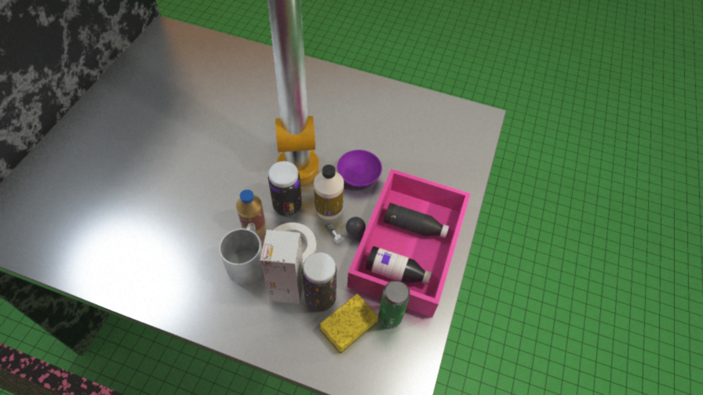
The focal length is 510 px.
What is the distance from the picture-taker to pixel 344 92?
4.903 feet

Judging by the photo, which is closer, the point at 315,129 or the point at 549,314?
the point at 315,129

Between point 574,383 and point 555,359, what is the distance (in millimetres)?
100

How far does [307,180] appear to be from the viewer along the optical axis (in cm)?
129.2

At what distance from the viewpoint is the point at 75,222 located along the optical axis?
4.000 feet

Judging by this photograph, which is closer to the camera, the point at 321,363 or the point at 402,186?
the point at 321,363

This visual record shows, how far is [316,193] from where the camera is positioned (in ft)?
3.87

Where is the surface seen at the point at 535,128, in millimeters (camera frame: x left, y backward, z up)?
(-920, -2549, 347)

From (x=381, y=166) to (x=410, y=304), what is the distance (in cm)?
37.5

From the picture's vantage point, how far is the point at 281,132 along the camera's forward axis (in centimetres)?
117.3

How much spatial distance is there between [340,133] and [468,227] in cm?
43.5

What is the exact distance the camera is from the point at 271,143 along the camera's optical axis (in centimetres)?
137.6

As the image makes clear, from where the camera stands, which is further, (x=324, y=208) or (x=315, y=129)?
(x=315, y=129)

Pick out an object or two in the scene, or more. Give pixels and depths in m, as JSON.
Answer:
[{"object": "jar", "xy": [285, 188], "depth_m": 1.155}, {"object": "bottle", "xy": [396, 266], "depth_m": 1.119}, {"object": "box", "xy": [282, 266], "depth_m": 0.972}, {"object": "bowl", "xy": [359, 168], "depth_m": 1.335}]

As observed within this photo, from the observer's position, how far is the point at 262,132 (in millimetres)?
1399

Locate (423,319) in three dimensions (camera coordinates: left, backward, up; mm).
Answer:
(-157, -1113, -266)

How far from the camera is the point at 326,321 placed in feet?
3.50

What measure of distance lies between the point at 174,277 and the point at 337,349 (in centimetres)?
40.3
